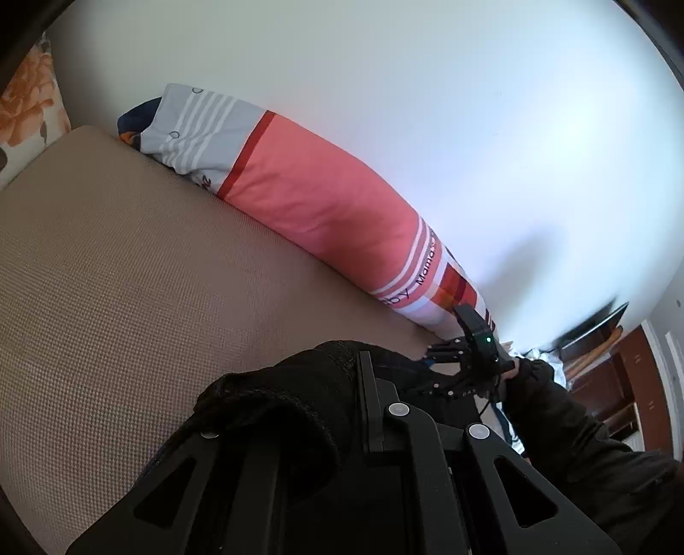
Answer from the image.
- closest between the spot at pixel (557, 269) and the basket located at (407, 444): Basket not found.
- long pink striped pillow pixel: (324, 205)
